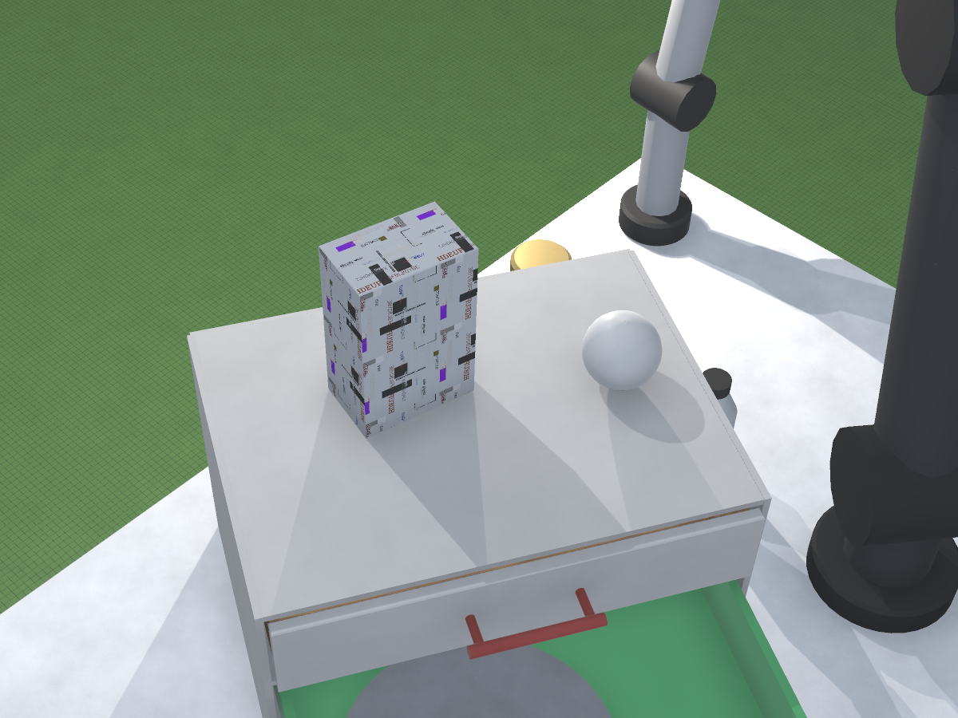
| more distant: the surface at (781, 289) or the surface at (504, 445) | the surface at (781, 289) |
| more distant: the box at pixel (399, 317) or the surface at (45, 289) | the surface at (45, 289) |
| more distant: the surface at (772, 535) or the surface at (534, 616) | the surface at (772, 535) |
